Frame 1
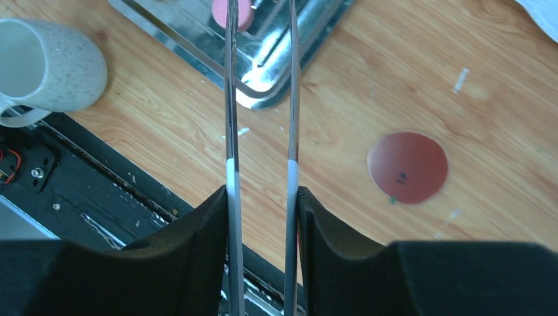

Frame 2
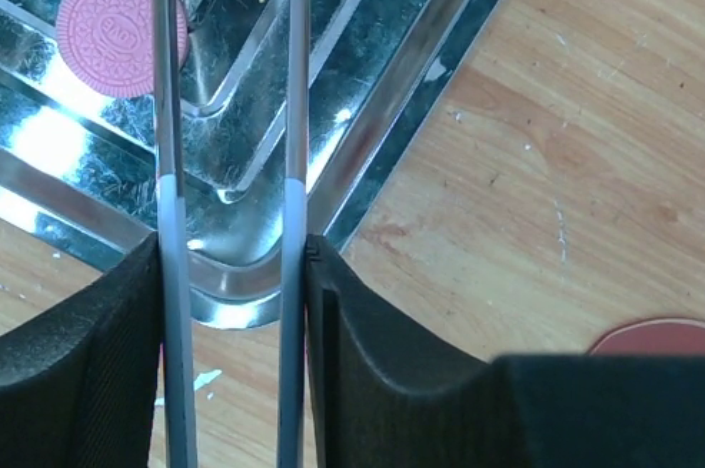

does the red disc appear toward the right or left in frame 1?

right

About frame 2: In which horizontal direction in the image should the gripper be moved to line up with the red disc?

right

